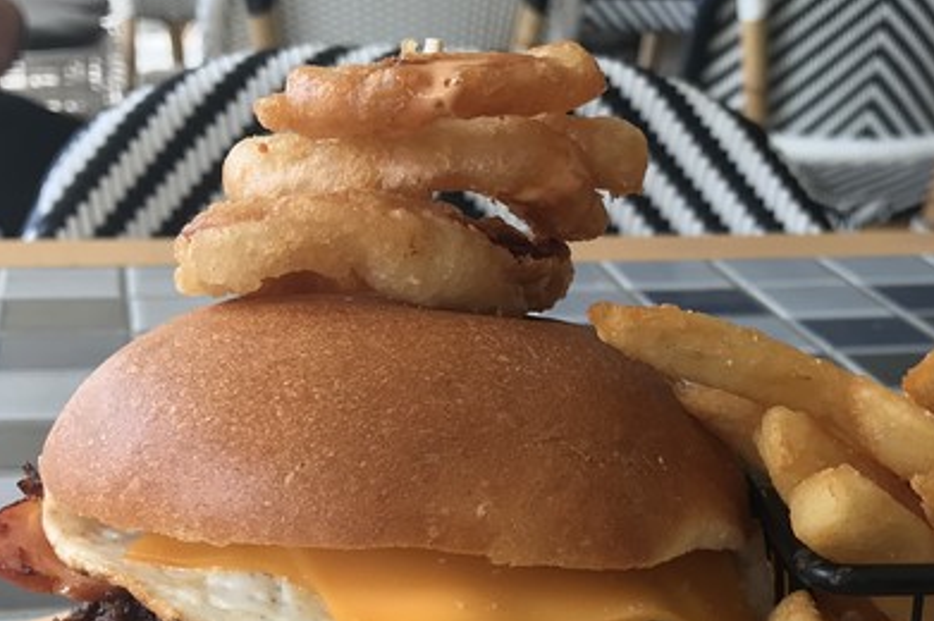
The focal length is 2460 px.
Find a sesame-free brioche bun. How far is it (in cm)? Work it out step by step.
Location: (392, 438)
Opposite edges: (63, 414), (736, 466)
Apparent size = √((736 − 63)² + (466 − 414)²) = 675 px
True size ≈ 10.4 cm
Distance from the camera = focal length × true size ÷ apparent size = 2460 × 10.4 ÷ 675 = 37.9 cm
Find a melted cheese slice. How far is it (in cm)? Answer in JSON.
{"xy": [495, 603], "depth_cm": 37.5}
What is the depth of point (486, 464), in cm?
37.0
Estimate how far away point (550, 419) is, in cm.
37.7
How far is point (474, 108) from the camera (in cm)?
40.2
